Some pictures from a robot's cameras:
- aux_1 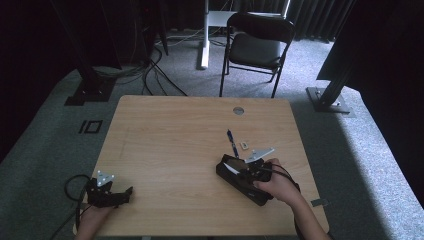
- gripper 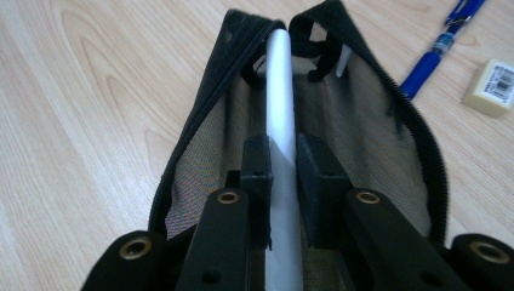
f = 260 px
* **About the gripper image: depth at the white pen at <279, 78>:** 11.2 centimeters.
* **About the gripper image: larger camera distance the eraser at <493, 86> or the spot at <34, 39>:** The spot at <34, 39>.
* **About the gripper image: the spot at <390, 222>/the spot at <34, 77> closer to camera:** The spot at <390, 222>.
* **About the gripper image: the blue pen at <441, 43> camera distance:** 17.8 centimeters.
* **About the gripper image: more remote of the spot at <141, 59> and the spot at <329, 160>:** The spot at <141, 59>.
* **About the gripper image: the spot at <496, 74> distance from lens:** 16.5 centimeters.
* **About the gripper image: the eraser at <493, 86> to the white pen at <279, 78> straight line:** 14.6 centimeters.
